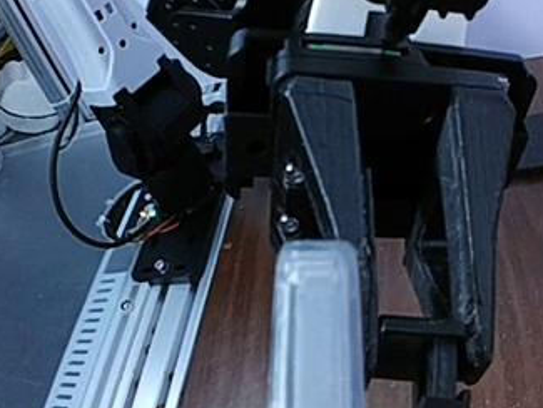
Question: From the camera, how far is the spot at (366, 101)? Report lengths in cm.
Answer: About 16.0 centimeters.

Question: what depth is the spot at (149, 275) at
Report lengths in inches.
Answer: About 19.3 inches.

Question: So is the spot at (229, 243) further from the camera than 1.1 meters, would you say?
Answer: Nope.

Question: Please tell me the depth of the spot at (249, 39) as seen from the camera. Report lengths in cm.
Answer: About 16.8 centimeters.

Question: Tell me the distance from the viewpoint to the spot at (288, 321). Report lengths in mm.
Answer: About 72 millimeters.

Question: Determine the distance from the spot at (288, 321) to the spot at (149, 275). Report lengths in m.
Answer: About 0.436 meters.

